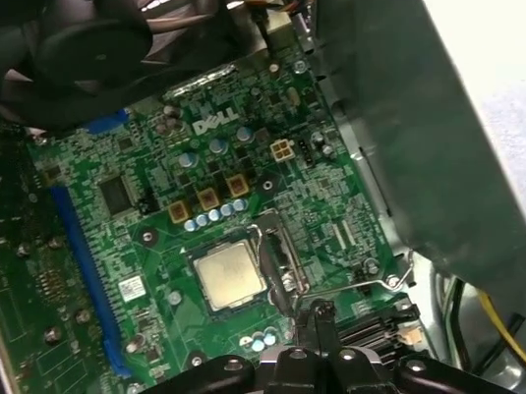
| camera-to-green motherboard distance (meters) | 0.222 |
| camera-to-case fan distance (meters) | 0.119 |
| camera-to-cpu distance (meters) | 0.213 |
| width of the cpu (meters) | 0.031 |
